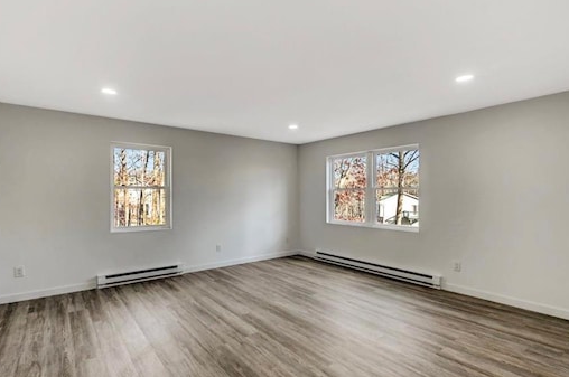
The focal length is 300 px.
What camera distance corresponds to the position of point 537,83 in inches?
124

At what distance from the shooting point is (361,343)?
2.73 metres

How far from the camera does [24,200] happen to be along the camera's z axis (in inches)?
141

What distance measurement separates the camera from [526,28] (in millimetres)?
2095

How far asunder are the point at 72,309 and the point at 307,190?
4.52 meters

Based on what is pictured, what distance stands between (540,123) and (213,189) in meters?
4.64

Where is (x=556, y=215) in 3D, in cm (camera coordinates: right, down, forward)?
(300, 30, 346)

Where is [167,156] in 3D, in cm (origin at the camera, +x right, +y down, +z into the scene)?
(-197, -54, 488)

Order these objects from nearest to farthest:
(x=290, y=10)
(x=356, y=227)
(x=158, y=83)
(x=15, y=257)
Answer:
1. (x=290, y=10)
2. (x=158, y=83)
3. (x=15, y=257)
4. (x=356, y=227)

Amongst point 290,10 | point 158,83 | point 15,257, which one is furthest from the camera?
point 15,257

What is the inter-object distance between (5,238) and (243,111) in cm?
334

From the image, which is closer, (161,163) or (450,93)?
(450,93)

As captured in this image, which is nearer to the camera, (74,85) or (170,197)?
(74,85)

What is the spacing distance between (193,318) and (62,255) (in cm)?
215

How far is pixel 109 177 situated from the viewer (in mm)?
4240

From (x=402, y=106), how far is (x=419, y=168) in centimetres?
118

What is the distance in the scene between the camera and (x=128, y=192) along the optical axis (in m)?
4.50

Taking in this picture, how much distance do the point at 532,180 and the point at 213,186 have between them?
451 cm

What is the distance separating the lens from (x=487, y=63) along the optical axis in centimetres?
263

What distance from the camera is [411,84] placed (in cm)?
309

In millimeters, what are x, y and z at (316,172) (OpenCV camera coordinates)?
(651, -327, 6293)

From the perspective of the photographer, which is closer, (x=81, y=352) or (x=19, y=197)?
(x=81, y=352)

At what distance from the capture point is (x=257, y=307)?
11.6 feet
